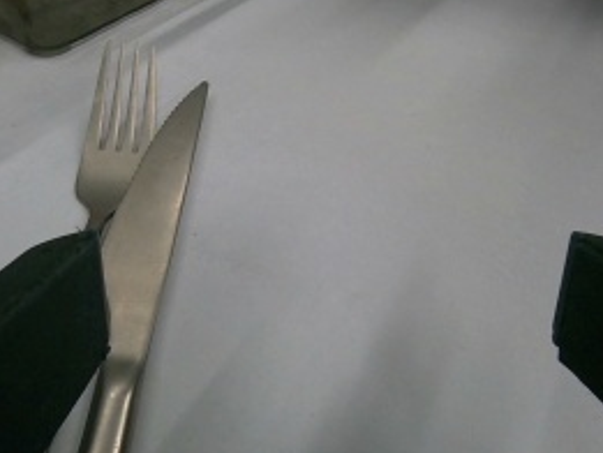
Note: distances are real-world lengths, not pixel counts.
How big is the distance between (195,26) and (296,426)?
0.632 feet

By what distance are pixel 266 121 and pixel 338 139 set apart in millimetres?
30

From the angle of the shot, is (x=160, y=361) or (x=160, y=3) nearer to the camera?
(x=160, y=361)

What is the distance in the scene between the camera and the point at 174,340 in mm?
139

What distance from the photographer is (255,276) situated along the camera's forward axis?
157mm

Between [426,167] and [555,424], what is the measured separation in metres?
0.102

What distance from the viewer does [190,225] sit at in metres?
0.165

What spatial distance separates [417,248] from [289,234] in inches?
1.76

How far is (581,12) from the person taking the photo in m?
0.324

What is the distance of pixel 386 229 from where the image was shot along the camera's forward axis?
179mm

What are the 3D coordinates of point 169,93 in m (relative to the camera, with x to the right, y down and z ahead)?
(-0.055, -0.055, 0.206)

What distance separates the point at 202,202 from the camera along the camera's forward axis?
17.2cm

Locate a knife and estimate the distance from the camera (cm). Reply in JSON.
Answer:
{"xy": [144, 243], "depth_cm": 15.5}

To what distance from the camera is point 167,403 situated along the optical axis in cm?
12.8

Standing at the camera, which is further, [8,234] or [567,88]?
[567,88]

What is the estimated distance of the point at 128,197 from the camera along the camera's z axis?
0.162 meters

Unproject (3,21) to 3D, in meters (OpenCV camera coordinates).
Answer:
(-0.125, -0.085, 0.203)
